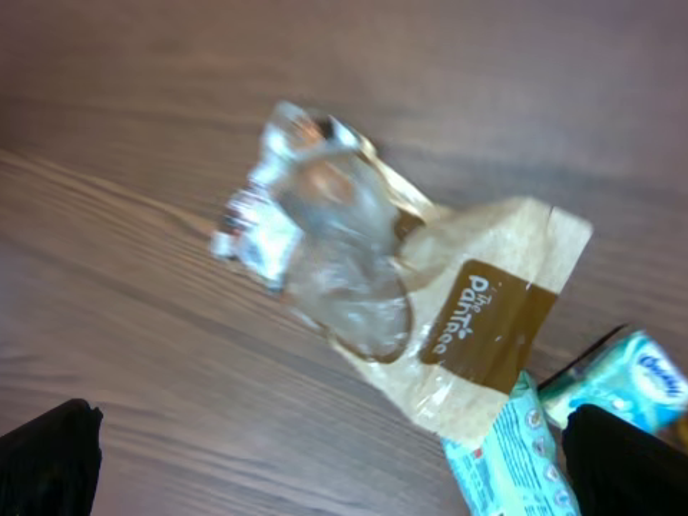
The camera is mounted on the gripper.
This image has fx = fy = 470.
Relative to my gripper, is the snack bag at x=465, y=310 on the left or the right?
right
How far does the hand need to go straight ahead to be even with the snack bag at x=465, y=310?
16.1 cm
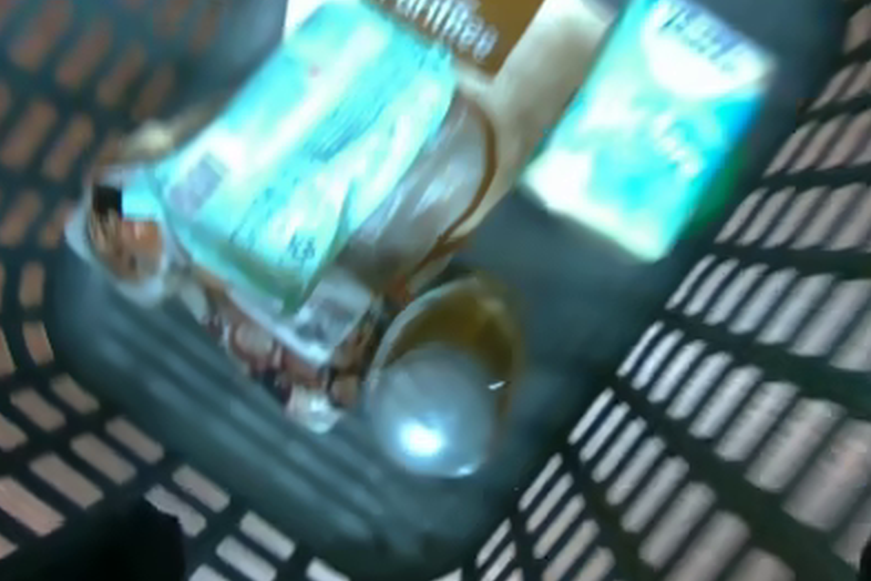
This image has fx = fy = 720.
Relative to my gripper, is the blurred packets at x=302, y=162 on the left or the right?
left
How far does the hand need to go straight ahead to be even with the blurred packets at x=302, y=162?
19.1 cm
